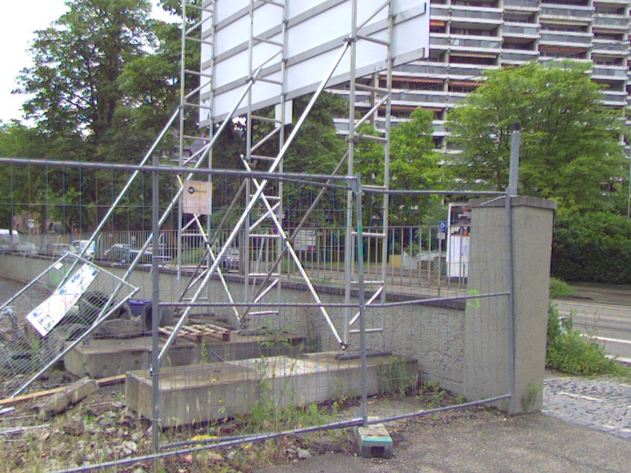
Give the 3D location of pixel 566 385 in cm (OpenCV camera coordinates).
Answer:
(294, 170, 758)

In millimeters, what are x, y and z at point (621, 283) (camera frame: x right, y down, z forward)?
(13839, 2109, 29670)

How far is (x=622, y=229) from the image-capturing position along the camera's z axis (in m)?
33.1

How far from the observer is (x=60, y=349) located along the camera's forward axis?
609cm

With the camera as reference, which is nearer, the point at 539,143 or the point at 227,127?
the point at 227,127

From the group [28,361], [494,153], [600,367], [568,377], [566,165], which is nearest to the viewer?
[28,361]

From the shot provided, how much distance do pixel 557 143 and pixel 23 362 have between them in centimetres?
2625

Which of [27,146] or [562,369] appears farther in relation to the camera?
[27,146]

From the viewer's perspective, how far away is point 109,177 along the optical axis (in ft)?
92.6

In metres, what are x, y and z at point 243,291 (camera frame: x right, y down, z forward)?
(-0.96, 0.69, 7.98)

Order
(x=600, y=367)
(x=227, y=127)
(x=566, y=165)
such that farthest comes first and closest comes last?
(x=566, y=165) > (x=227, y=127) > (x=600, y=367)

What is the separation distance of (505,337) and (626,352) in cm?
642

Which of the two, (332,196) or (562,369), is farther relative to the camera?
(332,196)

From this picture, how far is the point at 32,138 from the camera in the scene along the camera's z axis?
26.6m

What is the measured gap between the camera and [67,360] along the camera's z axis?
666 cm

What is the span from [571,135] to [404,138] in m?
24.6

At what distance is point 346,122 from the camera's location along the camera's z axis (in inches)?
255

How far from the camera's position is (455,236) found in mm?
6743

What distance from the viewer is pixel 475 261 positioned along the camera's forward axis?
20.1 feet

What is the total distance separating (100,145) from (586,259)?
77.3ft

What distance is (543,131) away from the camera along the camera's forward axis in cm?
2881

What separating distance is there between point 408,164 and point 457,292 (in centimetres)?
4552

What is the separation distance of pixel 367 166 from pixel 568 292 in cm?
2913
